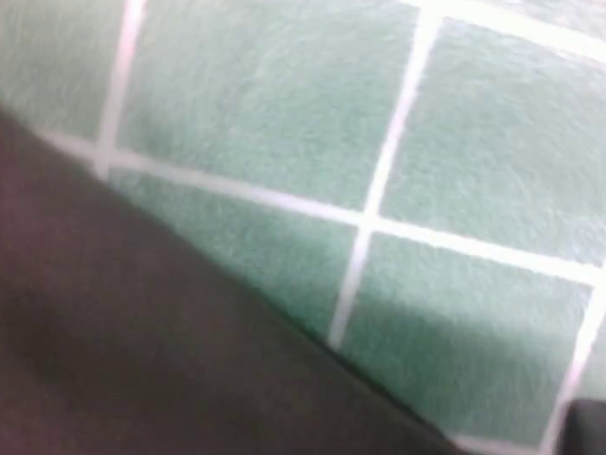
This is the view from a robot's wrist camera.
**What's the length of the vector from the point at (x=473, y=390) to the point at (x=502, y=356) (inches)? Leave out the unit.**
0.3

**In this picture, how far from the camera is the point at (x=502, y=356) (inches)? Leave out the unit.**
5.6

**What depth would a depth sensor at the camera report for the point at (x=148, y=238) (inches)? Leave out the unit.**
5.4

**Along the viewing direction, how far away is the point at (x=334, y=192) (inches)? Leave out the unit.**
5.3

**Work out how far the point at (x=599, y=74) is from the camera's viewpoint. I need it in inches. Leave out the unit.**
5.2

